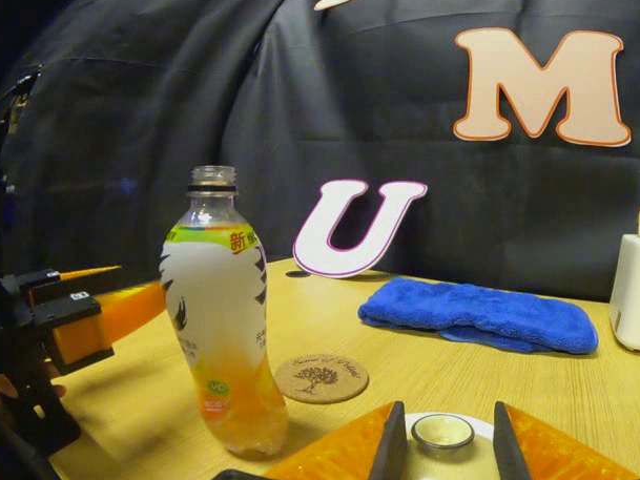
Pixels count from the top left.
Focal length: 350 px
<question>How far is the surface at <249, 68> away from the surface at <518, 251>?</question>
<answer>about 40.1 in</answer>
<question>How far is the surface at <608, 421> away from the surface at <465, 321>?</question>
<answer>about 9.2 in</answer>
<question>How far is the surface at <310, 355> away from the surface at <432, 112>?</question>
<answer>about 24.2 in</answer>
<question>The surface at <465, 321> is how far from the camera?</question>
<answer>about 15.2 in</answer>
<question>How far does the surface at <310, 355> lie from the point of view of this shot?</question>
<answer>about 14.7 in</answer>
